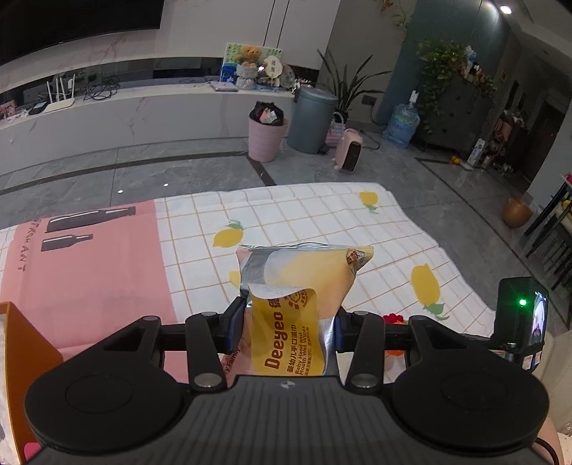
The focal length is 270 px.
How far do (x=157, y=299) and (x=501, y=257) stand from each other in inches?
75.30

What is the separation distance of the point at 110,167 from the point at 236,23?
1.126 m

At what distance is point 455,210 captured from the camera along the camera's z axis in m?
1.625

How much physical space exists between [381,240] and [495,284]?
1212 millimetres

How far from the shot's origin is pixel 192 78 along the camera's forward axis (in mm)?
1399

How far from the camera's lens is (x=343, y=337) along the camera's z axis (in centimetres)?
10.0

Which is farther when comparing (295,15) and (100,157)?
(295,15)

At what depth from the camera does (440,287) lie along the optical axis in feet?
1.406

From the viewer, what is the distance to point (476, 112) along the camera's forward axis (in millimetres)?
2363

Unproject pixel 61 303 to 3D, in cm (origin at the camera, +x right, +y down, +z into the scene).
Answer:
(-28.7, 8.1, 24.3)

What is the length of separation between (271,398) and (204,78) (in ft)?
5.991

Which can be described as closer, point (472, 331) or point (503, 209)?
point (472, 331)

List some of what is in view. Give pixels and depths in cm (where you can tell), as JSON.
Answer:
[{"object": "pink bin", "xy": [266, 138], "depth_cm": 129.0}, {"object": "grey bin", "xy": [311, 120], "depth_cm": 148.3}, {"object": "orange box", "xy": [21, 361]}, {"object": "lemon-print cloth", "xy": [322, 222], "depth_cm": 47.4}, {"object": "small heater", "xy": [349, 150], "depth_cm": 142.7}]

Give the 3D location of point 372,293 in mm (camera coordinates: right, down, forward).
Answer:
(128, 81, 385)

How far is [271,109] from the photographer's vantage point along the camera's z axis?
1.243 metres

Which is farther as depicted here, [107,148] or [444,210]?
[444,210]

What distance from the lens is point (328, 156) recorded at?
1.655 meters

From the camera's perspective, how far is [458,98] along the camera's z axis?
2097mm
